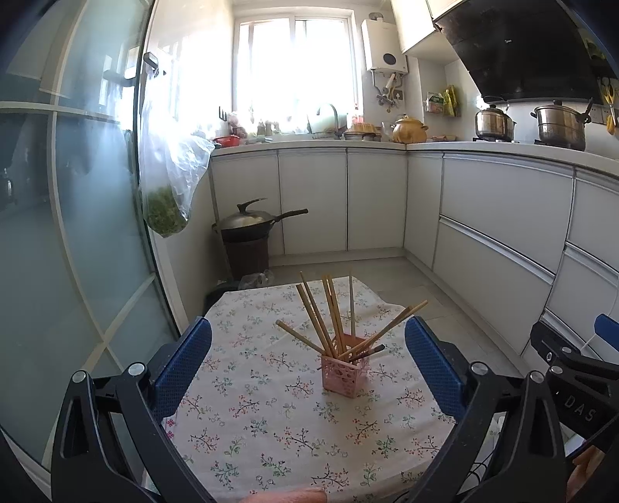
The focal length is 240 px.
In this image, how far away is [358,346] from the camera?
1.284 feet

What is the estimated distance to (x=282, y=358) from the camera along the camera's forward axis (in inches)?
19.38

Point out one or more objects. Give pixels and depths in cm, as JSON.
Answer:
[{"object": "desk", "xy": [270, 425], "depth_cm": 33.0}, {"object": "small pink holder", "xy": [346, 372], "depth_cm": 36.1}, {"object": "chopsticks", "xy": [336, 317], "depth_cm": 42.4}]

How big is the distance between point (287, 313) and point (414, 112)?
6.006 feet

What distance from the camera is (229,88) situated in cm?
158.7

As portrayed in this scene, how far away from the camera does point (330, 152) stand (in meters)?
1.298

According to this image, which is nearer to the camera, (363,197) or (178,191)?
(178,191)

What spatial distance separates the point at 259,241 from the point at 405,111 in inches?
65.34

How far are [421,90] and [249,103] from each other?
1.397m

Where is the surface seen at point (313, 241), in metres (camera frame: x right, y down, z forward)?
(0.023, -0.071, 1.494)

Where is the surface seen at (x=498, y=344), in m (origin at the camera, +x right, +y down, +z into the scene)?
(0.770, 0.370, 0.687)

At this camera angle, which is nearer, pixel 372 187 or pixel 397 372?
pixel 397 372

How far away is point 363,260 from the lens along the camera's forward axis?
1.579 metres

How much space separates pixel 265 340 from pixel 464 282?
2.963 ft

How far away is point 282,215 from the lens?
44.48 inches

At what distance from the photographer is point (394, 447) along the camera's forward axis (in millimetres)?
270

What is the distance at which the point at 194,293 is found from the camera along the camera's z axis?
3.182ft

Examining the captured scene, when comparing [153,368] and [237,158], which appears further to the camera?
[237,158]
